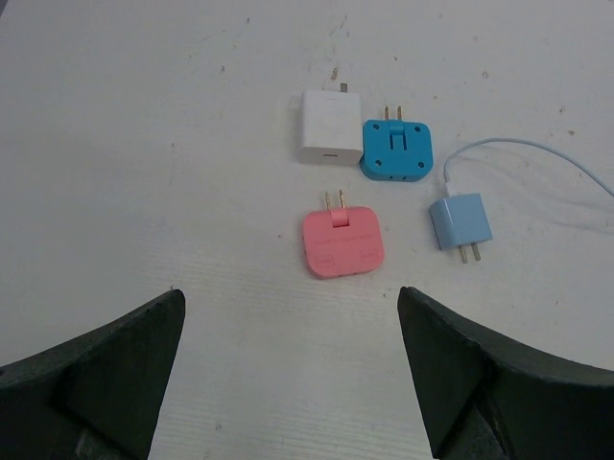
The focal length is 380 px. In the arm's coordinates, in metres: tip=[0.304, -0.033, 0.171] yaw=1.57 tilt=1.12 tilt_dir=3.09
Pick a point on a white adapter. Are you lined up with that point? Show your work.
White adapter: pixel (331, 136)
Where the gripper would land if lowered straight down: (279, 316)
Error right in the image: about 0.040 m
Error up in the image: about 0.146 m
Image right, in the arm's axes = (cos(yaw), sin(yaw)) = (cos(1.57), sin(1.57)) = (0.001, 1.000)
Image up, in the arm's axes = (-sin(yaw), cos(yaw)) = (-1.000, 0.001)
Move = error right * image right + error up * image up = 0.040 * (0.001, 1.000) + 0.146 * (-1.000, 0.001) = (-0.146, 0.040) m
New position = tip + move = (0.304, -0.033) + (-0.146, 0.040) = (0.158, 0.007) m
Length of the move = sqrt((-0.146)^2 + 0.040^2) = 0.151 m
Lined up (within 0.02 m)? 0.151 >= 0.02, so no
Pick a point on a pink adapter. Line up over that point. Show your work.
Pink adapter: pixel (342, 237)
Where the gripper would land if lowered straight down: (279, 316)
Error right in the image: about 0.050 m
Error up in the image: about 0.063 m
Image right, in the arm's axes = (cos(yaw), sin(yaw)) = (cos(1.57), sin(1.57)) = (0.001, 1.000)
Image up, in the arm's axes = (-sin(yaw), cos(yaw)) = (-1.000, 0.001)
Move = error right * image right + error up * image up = 0.050 * (0.001, 1.000) + 0.063 * (-1.000, 0.001) = (-0.063, 0.050) m
New position = tip + move = (0.304, -0.033) + (-0.063, 0.050) = (0.241, 0.017) m
Length of the move = sqrt((-0.063)^2 + 0.050^2) = 0.080 m
Already lined up (within 0.02 m)? 0.080 >= 0.02, so no
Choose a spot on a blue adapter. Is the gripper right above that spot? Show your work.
Blue adapter: pixel (397, 146)
Where the gripper would land if lowered straight down: (279, 316)
Error right in the image: about 0.103 m
Error up in the image: about 0.150 m
Image right, in the arm's axes = (cos(yaw), sin(yaw)) = (cos(1.57), sin(1.57)) = (0.001, 1.000)
Image up, in the arm's axes = (-sin(yaw), cos(yaw)) = (-1.000, 0.001)
Move = error right * image right + error up * image up = 0.103 * (0.001, 1.000) + 0.150 * (-1.000, 0.001) = (-0.150, 0.103) m
New position = tip + move = (0.304, -0.033) + (-0.150, 0.103) = (0.154, 0.070) m
Length of the move = sqrt((-0.150)^2 + 0.103^2) = 0.182 m
Lined up (within 0.02 m)? 0.182 >= 0.02, so no
